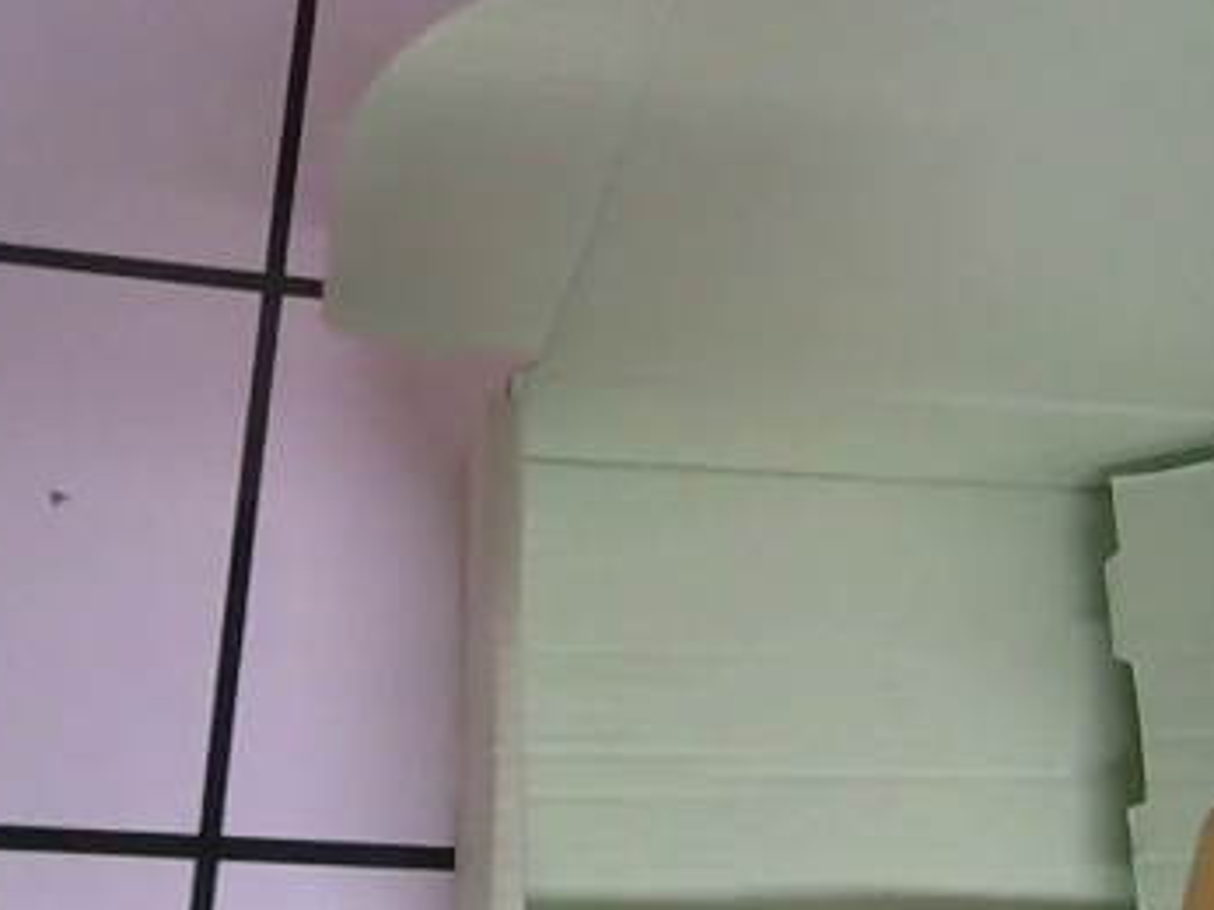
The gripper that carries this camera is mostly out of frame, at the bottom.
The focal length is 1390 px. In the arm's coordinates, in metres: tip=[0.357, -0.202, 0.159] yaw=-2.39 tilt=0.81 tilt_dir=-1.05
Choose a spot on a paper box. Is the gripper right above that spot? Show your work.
Paper box: at (1152, 61)
Spot straight below the gripper: (363, 845)
Gap right in the image ≈ 0.068 m
Gap up in the image ≈ 0.082 m
Image right, in the arm's axes = (cos(yaw), sin(yaw)) = (cos(-2.39), sin(-2.39)) = (-0.731, -0.683)
Image up, in the arm's axes = (-sin(yaw), cos(yaw)) = (0.683, -0.731)
Move = gap right · image right + gap up · image up = 0.068 · (-0.731, -0.683) + 0.082 · (0.683, -0.731) = (0.006, -0.106) m
Target = tip + move = (0.357, -0.202) + (0.006, -0.106) = (0.363, -0.308) m
Distance to move = √(0.006² + (-0.106)²) = 0.106 m
Lined up (within 0.02 m)? 0.106 ≥ 0.02, so no
